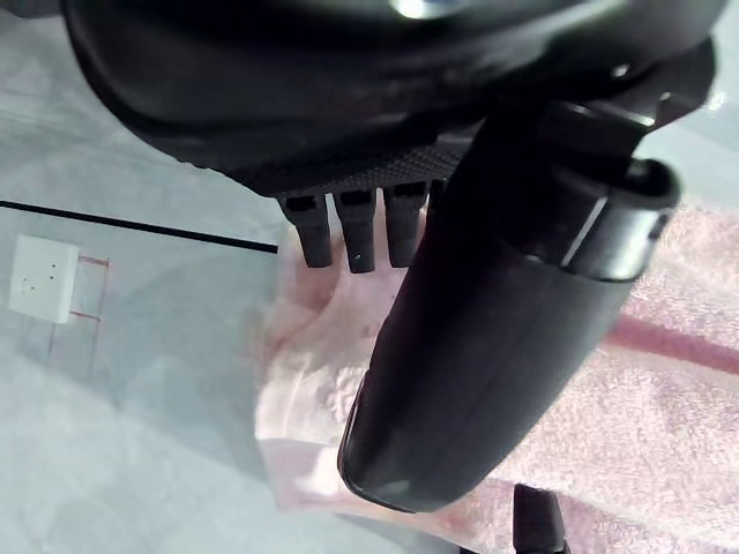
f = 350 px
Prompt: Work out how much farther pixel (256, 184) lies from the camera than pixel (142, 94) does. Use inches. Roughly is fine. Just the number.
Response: 1

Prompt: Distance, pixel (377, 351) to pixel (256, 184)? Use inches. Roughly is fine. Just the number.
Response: 2

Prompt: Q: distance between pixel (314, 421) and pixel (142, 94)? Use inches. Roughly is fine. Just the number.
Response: 7

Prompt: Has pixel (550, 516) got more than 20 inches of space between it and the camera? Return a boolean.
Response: false

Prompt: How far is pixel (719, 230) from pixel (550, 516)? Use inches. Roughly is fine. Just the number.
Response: 8

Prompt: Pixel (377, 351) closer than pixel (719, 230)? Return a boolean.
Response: true

